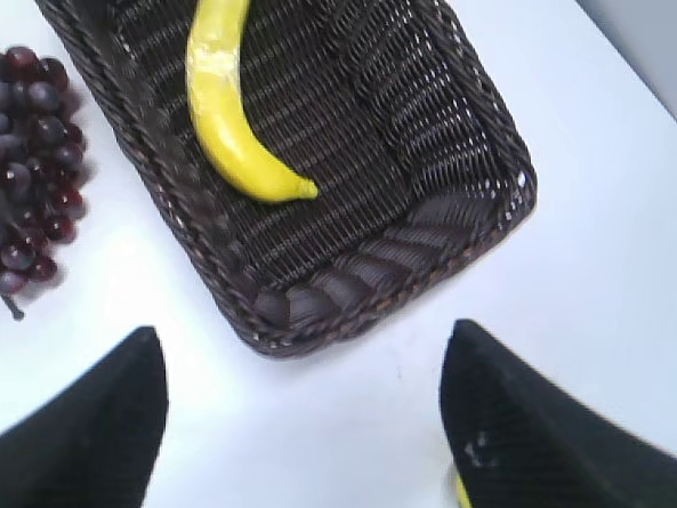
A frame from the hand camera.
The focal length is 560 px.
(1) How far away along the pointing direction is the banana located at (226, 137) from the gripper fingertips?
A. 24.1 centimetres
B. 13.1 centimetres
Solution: A. 24.1 centimetres
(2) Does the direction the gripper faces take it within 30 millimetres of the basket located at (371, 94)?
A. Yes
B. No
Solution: B. No
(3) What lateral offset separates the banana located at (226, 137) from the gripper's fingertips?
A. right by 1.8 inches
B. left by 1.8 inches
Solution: B. left by 1.8 inches
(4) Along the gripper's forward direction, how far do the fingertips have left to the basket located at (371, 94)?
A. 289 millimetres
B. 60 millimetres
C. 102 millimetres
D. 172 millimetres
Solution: A. 289 millimetres
